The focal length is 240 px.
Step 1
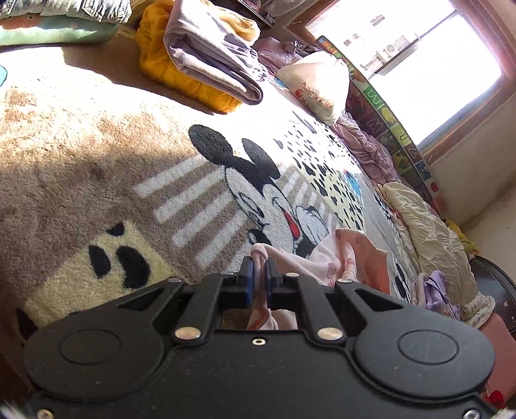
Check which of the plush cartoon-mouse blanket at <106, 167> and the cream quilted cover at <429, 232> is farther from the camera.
the cream quilted cover
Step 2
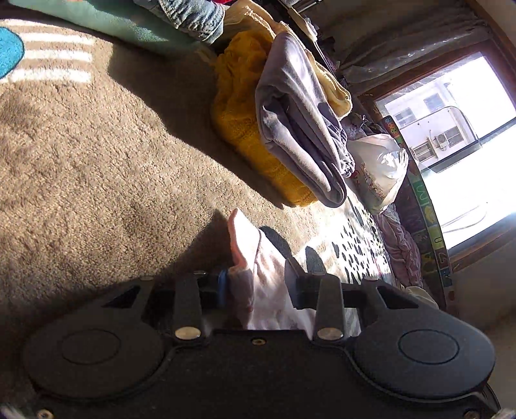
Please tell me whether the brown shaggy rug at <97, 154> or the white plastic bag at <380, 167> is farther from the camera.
the white plastic bag
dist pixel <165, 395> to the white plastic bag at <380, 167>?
about 117.7 cm
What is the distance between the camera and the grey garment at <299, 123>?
about 21.5 cm
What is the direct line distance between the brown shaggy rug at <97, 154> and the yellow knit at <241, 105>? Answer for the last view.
about 12.8 cm
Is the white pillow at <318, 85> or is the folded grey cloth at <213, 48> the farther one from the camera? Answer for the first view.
the white pillow
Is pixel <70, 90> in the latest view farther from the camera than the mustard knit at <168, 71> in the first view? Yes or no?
no
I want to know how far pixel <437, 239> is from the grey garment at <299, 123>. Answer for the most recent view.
about 172.8 cm
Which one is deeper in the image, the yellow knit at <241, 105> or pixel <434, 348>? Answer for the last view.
the yellow knit at <241, 105>
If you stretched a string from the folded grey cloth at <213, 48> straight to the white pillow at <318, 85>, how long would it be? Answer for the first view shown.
about 94.2 cm
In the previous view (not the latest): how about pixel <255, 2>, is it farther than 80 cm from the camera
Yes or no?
yes
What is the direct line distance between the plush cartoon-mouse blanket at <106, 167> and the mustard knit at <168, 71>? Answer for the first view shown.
about 16.8 cm
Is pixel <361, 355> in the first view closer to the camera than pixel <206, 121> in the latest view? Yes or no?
yes
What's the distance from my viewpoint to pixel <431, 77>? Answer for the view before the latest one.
about 132.9 cm
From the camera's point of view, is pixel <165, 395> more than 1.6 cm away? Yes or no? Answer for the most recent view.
yes
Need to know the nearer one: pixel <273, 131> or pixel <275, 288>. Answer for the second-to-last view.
pixel <275, 288>
